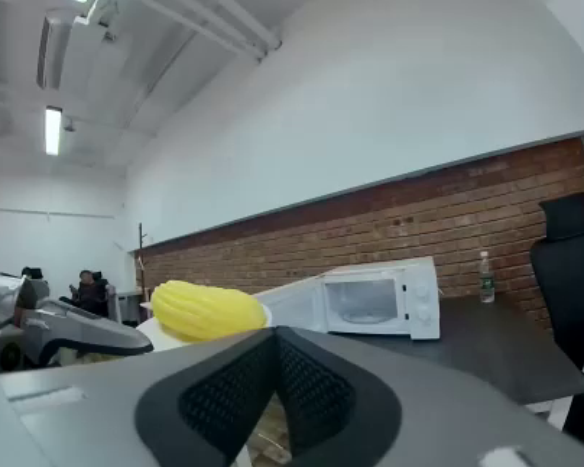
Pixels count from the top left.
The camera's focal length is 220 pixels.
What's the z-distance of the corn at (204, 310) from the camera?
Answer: 19.9cm.
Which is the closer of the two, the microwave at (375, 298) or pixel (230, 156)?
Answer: The microwave at (375, 298).
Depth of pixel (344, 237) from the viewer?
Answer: 134.0cm.
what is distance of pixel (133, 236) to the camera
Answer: 324.5cm.
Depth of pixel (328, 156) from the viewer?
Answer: 125.0cm.
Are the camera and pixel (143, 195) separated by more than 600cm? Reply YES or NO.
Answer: NO.
